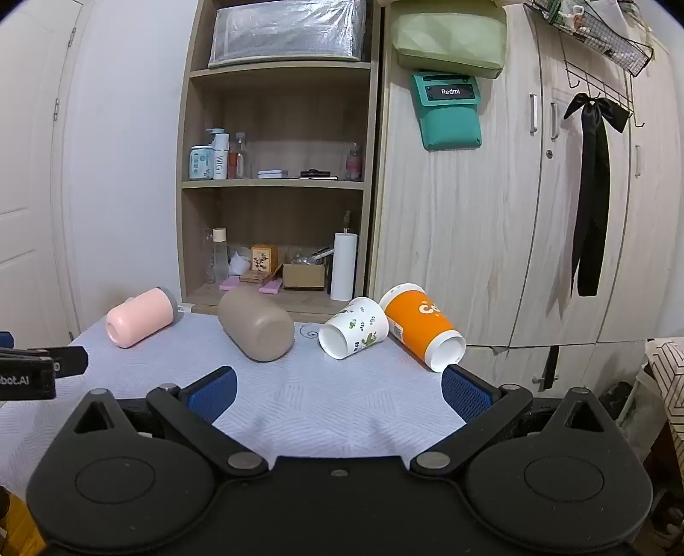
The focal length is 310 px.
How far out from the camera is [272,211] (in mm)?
995

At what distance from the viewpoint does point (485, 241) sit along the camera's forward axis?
2.180 ft

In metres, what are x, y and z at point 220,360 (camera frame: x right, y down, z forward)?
(-0.152, 0.084, 0.394)

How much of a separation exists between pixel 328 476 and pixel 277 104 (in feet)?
3.470

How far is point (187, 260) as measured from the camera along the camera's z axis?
0.797 metres

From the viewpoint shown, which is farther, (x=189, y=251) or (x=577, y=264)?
(x=189, y=251)

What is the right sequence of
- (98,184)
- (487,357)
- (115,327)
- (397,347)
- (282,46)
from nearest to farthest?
1. (115,327)
2. (397,347)
3. (282,46)
4. (487,357)
5. (98,184)

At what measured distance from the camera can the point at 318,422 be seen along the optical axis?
0.994 feet

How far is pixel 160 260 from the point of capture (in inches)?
45.00

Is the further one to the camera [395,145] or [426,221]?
[426,221]

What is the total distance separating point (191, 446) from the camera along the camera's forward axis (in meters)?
0.061

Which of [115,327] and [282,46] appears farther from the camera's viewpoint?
[282,46]

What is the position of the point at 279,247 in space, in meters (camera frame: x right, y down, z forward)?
(-0.188, -0.161, 1.031)

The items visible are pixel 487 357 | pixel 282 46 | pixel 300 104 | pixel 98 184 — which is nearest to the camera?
pixel 282 46

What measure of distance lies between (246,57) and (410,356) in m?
0.745

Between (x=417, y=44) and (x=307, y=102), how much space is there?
1.636 ft

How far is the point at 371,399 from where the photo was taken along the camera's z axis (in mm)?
346

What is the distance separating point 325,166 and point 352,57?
0.390 metres

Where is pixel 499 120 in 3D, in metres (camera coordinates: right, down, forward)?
(0.367, -0.395, 0.569)

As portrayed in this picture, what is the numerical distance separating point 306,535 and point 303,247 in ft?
3.333

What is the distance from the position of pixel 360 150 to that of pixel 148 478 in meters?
0.973

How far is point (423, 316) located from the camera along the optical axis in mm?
428

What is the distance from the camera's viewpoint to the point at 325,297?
0.870 m
